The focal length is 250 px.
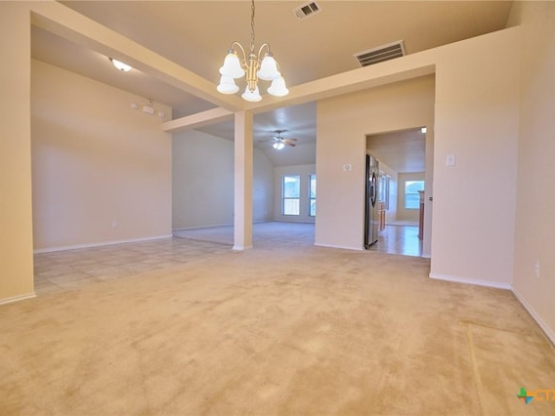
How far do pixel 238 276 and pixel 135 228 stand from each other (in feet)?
12.6

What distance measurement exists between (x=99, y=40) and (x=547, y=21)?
3961mm

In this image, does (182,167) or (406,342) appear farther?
(182,167)

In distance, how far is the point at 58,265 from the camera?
11.7ft

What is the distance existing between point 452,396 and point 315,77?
4.57 metres

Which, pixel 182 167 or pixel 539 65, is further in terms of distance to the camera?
pixel 182 167

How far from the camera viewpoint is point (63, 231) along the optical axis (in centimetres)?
466

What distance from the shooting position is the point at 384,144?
6895 mm

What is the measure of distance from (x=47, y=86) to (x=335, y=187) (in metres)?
5.35

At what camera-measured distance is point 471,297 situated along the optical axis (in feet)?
7.55

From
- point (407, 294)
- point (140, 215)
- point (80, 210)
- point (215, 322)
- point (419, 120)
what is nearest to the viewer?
point (215, 322)

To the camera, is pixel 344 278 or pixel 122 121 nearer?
pixel 344 278

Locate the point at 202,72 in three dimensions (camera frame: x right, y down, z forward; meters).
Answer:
(-1.24, -2.26, 4.26)

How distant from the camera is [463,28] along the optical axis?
3.06 metres

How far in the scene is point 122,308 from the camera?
2.14 metres

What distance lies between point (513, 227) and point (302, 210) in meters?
8.37

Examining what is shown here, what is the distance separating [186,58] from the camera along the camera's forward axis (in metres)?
3.87

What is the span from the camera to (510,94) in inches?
97.6

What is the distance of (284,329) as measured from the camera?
5.73ft

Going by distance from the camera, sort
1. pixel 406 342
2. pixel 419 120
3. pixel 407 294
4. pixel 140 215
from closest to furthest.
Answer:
pixel 406 342, pixel 407 294, pixel 419 120, pixel 140 215

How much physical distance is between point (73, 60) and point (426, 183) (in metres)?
6.17

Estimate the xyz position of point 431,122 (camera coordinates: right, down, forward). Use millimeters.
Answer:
(2465, -1364, 3925)

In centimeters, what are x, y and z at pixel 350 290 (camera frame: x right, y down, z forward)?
(74, 83, 250)
